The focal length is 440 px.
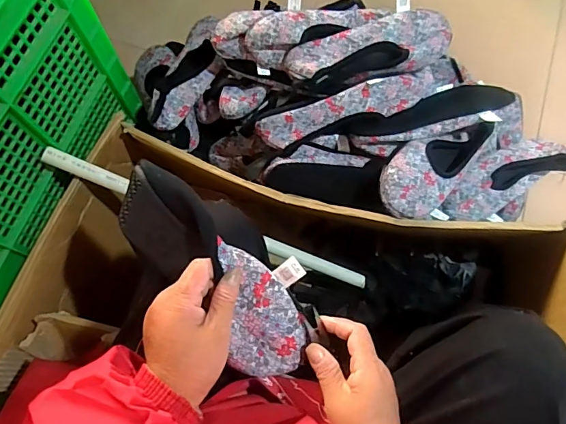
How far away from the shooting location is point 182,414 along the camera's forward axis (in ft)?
1.151

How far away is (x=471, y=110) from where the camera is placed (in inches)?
26.62

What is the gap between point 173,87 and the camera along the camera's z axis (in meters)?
0.773

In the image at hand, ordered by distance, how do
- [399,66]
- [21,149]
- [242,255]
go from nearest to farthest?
[242,255] → [21,149] → [399,66]

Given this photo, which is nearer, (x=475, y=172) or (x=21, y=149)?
(x=21, y=149)

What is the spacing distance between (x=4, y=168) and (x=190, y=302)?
0.389 metres

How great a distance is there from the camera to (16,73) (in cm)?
55.0

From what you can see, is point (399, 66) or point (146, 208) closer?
point (146, 208)

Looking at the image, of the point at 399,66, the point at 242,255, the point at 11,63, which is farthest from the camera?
the point at 399,66

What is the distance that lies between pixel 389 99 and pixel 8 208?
57.5 cm

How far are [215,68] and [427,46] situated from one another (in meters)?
0.368

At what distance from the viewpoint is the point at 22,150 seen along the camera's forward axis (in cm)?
60.3

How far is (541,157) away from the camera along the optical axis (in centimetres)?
75.8

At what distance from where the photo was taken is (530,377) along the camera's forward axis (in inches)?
15.83

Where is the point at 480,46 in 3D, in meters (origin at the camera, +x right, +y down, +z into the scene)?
(0.522, -0.439, 1.165)

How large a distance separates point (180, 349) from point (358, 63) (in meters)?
0.549

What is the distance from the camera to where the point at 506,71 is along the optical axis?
1.132 metres

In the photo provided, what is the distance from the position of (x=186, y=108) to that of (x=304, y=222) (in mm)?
340

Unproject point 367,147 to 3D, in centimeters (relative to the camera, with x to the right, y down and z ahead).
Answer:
(13.3, -10.1, 68.9)

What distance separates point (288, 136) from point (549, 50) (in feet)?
2.789

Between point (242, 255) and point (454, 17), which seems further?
point (454, 17)

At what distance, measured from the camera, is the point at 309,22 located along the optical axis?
69.3 centimetres

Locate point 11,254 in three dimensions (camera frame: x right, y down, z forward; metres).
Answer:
(-0.395, 0.062, 0.641)
